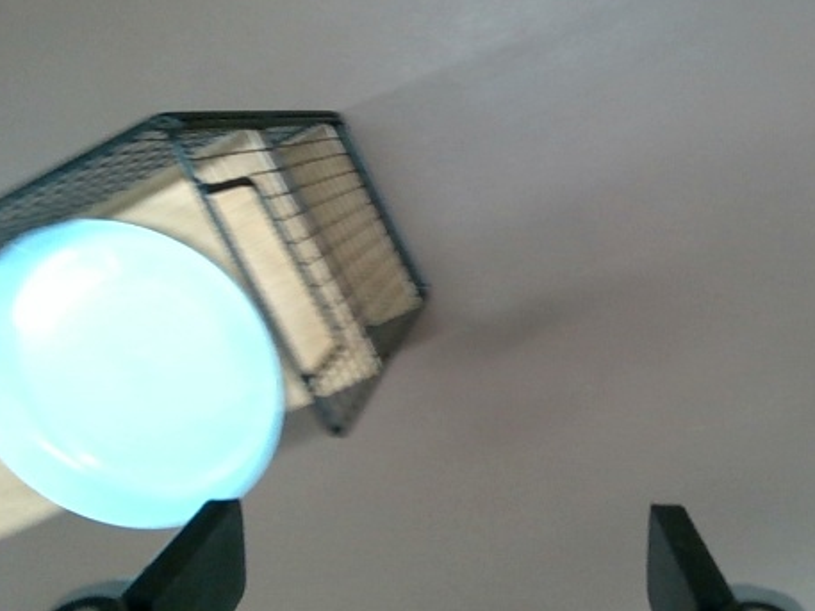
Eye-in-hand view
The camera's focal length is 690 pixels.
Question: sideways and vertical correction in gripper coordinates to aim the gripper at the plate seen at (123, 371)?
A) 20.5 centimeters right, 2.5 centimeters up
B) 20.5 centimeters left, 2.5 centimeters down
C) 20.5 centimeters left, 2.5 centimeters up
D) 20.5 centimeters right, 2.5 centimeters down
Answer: B

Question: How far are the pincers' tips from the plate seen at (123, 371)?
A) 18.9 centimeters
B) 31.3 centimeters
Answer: B

